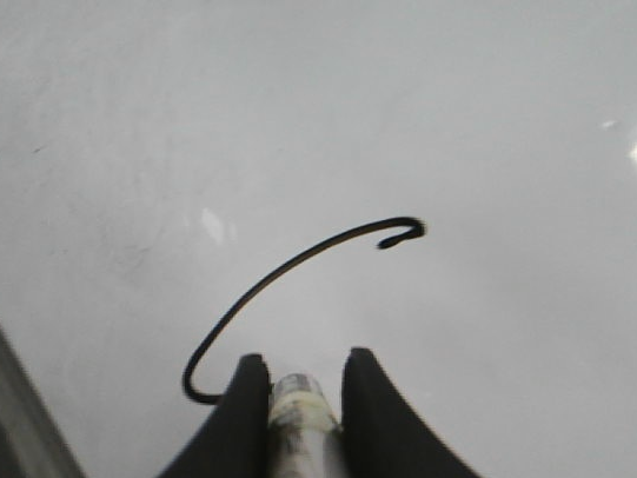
1. Based on this photo, what's the distance between the surface at <168, 259> and the surface at <549, 150>? Report lengths in m. Leave out the unit.
0.135
2. Based on this photo, what's the distance between the surface at <594, 257> and the surface at <617, 271>? Report lengths in m. Leave out the unit.
0.007
3. Based on this photo, what's the distance between the surface at <276, 457> and the surface at <604, 415>? Report lengths in m. Leave out the unit.
0.113
